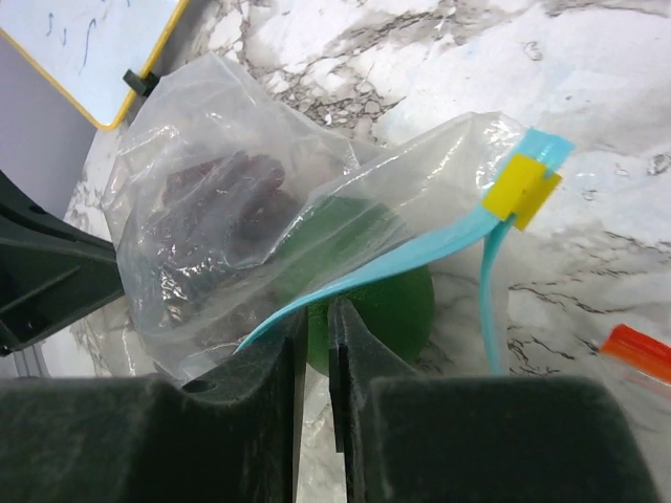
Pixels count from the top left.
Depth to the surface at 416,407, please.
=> 3.3 cm
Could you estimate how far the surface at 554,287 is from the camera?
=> 16.6 cm
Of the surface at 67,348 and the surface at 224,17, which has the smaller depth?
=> the surface at 224,17
